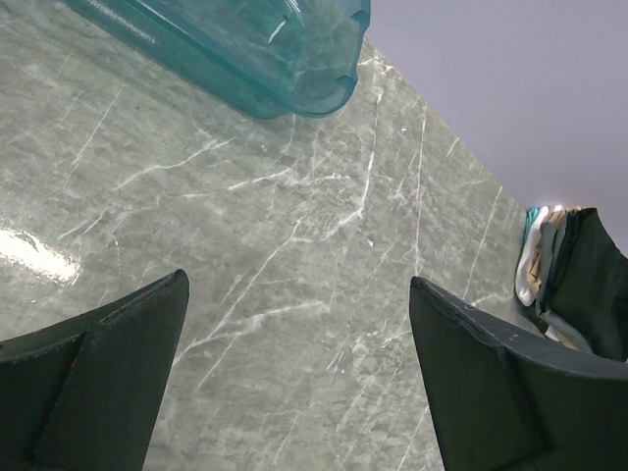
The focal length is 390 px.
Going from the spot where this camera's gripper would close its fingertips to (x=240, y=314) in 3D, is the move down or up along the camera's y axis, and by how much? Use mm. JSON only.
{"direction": "down", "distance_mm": 54}

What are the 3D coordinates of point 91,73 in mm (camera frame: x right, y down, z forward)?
(-185, -138, 318)

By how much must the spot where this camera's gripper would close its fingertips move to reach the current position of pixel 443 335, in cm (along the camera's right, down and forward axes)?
(4.3, 1.0, -3.9)

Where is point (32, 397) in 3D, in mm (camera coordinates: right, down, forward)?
(-50, 29, 68)

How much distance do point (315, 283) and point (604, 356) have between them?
1.854 ft

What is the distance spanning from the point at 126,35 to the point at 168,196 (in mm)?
147

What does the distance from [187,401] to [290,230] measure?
191 millimetres

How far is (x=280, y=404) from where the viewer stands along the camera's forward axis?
0.367 metres

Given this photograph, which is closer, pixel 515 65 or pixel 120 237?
pixel 120 237

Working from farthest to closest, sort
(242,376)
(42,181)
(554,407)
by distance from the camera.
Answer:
(242,376) → (42,181) → (554,407)

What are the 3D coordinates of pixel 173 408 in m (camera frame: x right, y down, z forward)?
(-0.113, 0.138, 0.308)

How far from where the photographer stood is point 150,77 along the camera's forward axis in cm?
34.9

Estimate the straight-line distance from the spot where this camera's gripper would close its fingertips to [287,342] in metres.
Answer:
0.252

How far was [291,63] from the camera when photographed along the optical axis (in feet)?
1.500

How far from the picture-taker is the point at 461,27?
503 mm

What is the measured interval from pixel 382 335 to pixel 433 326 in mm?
362

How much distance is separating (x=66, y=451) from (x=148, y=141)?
0.303 m

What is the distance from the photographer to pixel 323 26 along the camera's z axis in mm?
471

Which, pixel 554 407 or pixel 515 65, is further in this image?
pixel 515 65

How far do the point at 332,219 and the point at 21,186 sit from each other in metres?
0.294

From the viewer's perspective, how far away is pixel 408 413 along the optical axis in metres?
0.469

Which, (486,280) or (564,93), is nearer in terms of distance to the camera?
(564,93)

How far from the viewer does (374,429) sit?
1.415 ft

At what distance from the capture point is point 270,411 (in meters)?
0.359

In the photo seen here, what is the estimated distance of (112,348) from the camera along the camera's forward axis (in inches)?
3.73

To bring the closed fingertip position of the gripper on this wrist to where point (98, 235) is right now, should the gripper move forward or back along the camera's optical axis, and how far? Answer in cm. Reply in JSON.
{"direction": "forward", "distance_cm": 14.9}

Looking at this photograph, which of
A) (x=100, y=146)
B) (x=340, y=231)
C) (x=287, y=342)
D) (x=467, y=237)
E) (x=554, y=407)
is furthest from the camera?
(x=467, y=237)
